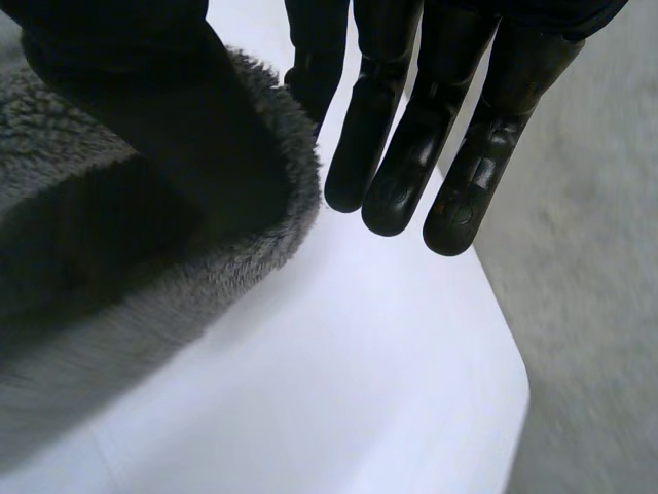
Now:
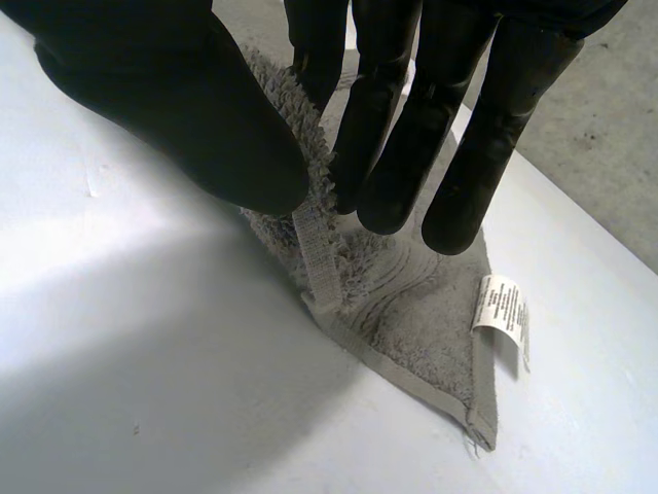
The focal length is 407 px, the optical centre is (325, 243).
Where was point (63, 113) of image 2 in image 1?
out of view
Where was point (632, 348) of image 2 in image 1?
[368, 305]
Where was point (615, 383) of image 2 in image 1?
[315, 335]
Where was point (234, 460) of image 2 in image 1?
out of view
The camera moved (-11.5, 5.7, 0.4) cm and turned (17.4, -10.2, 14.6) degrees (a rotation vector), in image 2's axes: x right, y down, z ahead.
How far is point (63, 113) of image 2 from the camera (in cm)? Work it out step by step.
Same point in image 1: out of view, so can't triangulate
Depth: about 18.1 cm
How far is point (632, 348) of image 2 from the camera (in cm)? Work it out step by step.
Same point in image 1: (368, 305)
Lens distortion: small
Without the rotation = (368, 305) rotated by (-17.4, 10.2, -14.6) degrees = (485, 421)
Parallax in x = 485 - 632 = -147 px
Pixels from centre = 485 - 325 = 160 px
Depth = (focal length * move right - pixels from centre * move ahead) / parallax = (407 * (-11.5) - 160 * 0.4) / (-147) = (-4680.5 - 64) / (-147) = -4744.5 / (-147) = 32.3 cm
